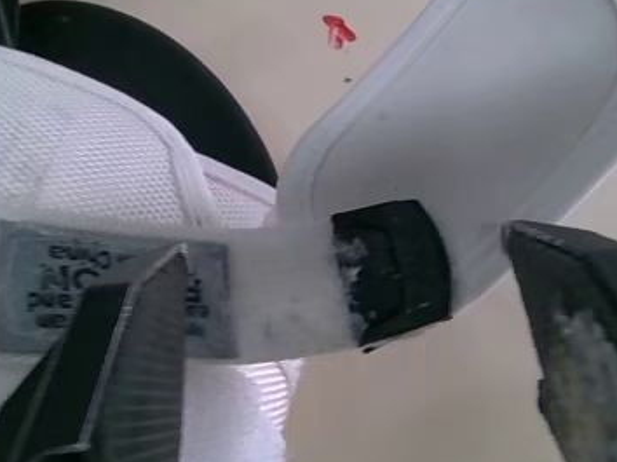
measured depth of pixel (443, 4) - 11 cm
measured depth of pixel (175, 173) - 14 cm
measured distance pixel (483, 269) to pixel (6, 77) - 9 cm
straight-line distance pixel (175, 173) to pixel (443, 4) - 6 cm
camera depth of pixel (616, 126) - 11 cm
